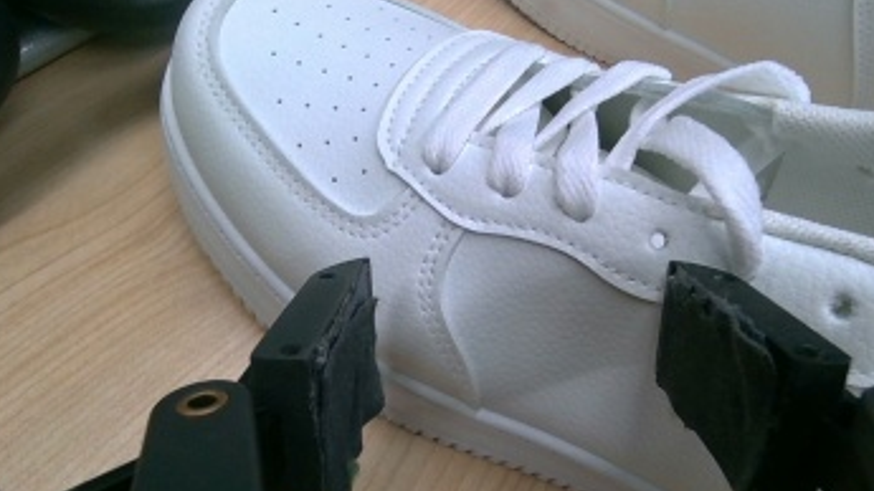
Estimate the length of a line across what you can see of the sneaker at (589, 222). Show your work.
Real span ≈ 10.6 cm
Endpoints: (517, 465), (638, 63)
Span in pixels = √((638 − 517)² + (465 − 63)²) = 420 px
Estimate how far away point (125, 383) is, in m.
0.148
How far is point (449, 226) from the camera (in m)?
0.120
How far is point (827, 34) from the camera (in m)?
0.222
